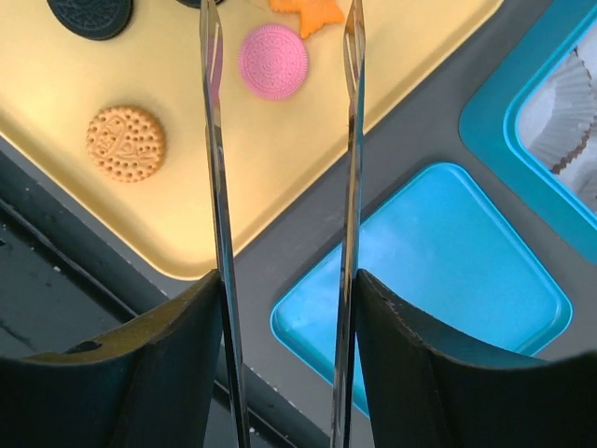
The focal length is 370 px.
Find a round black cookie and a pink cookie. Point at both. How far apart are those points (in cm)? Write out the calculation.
Round black cookie: at (94, 19), depth ≈ 21.0 cm
Pink cookie: at (272, 55), depth ≈ 22.9 cm
Difference across the image ≈ 10.3 cm
Depth difference = 22.9 - 21.0 = 1.9 cm
Distance = sqrt(difference across the image^2 + depth difference^2) = sqrt(10.3^2 + 1.9^2) = 10.5 cm
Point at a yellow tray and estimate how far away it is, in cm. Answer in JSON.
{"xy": [59, 77], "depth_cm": 22.7}
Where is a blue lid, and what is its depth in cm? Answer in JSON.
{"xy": [438, 243], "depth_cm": 27.9}
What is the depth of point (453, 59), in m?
0.245
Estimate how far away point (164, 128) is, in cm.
24.1
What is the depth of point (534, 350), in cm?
30.6
